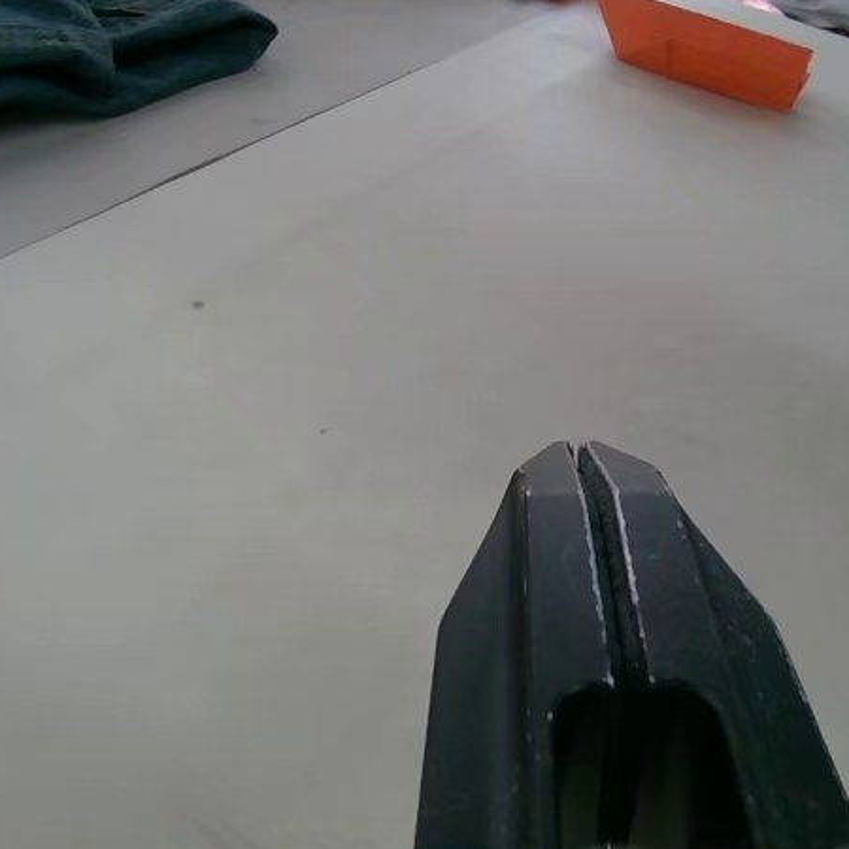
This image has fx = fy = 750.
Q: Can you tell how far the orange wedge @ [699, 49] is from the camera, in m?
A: 0.450 metres
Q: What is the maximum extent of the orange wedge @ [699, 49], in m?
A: 0.129 metres
